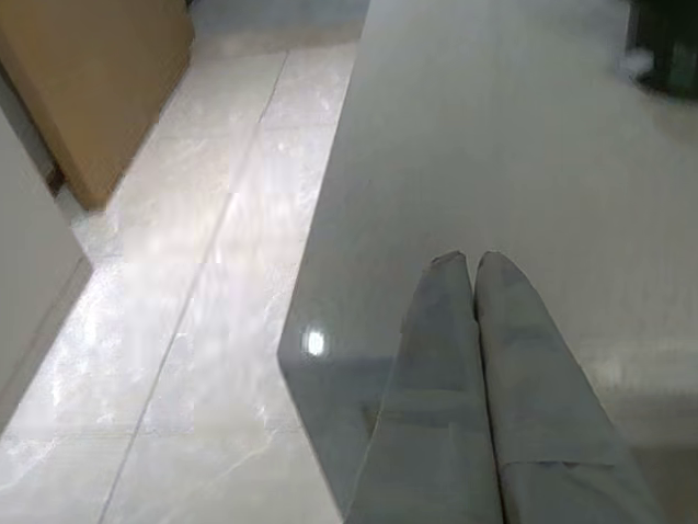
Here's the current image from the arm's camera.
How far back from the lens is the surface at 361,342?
Somewhere near 42.0 centimetres.
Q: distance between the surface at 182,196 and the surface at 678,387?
About 195.8 centimetres.
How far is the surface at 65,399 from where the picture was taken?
Approximately 170.1 centimetres.
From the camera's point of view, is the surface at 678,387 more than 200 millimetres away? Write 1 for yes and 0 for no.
1
